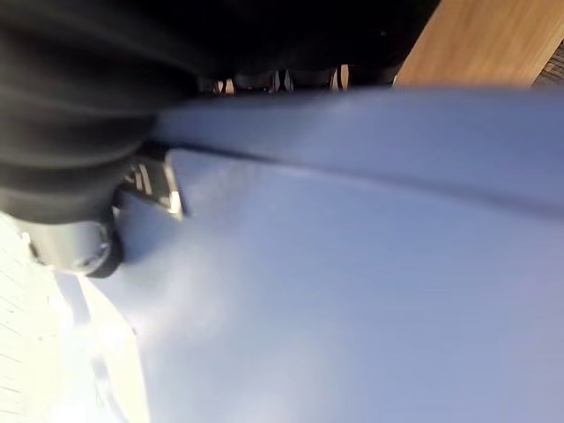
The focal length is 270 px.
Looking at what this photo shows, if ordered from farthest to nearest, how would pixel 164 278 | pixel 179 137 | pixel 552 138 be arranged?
1. pixel 164 278
2. pixel 179 137
3. pixel 552 138

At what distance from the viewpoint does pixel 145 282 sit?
131mm

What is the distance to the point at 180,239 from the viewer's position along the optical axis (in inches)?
4.03

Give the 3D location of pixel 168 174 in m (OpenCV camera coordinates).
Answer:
(-0.037, -0.017, 0.094)

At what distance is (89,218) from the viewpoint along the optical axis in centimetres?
10.1

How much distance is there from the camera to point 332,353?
0.074 meters

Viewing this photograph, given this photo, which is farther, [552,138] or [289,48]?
[289,48]

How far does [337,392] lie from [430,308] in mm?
40

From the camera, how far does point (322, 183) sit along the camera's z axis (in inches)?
2.49

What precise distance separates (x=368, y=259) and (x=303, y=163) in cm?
2.7

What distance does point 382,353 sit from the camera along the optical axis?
0.066 metres

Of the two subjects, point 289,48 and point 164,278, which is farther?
point 164,278

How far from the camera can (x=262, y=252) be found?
0.261 ft

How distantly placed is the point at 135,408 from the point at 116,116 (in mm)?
194

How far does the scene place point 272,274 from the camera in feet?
0.261

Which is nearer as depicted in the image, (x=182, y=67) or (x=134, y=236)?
(x=182, y=67)

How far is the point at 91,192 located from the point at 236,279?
5.7cm

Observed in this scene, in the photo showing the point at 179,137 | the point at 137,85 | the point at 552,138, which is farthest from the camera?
the point at 179,137

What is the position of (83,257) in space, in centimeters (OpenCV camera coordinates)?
(-8.1, 1.5, 11.3)

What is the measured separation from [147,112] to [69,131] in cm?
1.9

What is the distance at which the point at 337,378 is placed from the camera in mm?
76

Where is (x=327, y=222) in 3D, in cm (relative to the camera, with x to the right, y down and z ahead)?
(1.3, 0.0, 6.5)

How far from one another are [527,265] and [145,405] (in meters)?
0.204
